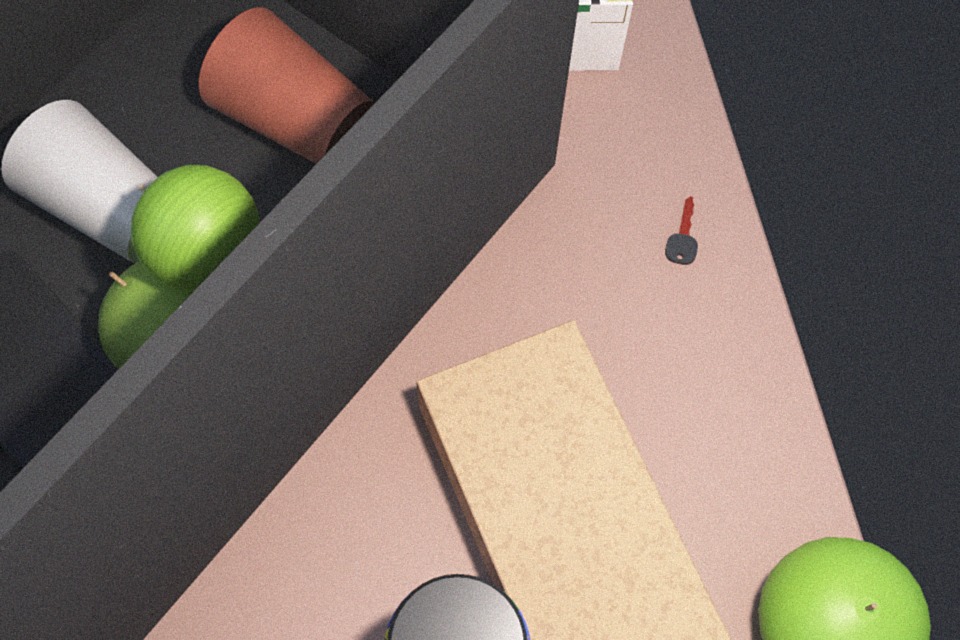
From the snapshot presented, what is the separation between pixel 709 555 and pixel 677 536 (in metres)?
0.054

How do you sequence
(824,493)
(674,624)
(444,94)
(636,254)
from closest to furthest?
(444,94) < (674,624) < (824,493) < (636,254)

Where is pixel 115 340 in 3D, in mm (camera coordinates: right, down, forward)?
(-192, 11, 593)

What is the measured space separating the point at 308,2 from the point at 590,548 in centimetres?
39.7

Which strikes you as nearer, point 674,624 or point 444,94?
point 444,94

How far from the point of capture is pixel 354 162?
0.457 metres

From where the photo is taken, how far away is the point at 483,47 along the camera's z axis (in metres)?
0.494

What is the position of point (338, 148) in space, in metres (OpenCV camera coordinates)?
(-0.058, -0.070, 0.459)

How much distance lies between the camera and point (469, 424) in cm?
59.5

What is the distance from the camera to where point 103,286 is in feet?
2.200

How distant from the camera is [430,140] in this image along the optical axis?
0.508m

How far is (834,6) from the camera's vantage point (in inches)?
65.43

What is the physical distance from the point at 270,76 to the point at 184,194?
13.4 cm

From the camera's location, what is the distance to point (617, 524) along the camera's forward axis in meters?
0.575

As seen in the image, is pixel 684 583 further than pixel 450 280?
No

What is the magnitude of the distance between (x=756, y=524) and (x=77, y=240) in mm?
434

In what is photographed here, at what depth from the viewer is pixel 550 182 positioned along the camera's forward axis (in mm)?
706

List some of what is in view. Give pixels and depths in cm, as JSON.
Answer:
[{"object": "cup", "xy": [77, 173], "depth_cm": 63.2}]
